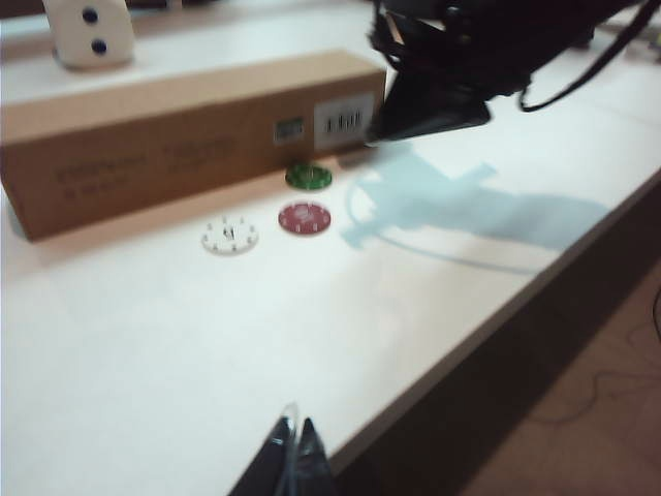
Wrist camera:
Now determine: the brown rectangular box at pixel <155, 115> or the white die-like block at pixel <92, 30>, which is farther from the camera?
the white die-like block
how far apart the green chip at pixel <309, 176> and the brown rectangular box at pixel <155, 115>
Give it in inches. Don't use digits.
five inches
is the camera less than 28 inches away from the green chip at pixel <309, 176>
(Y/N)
Y
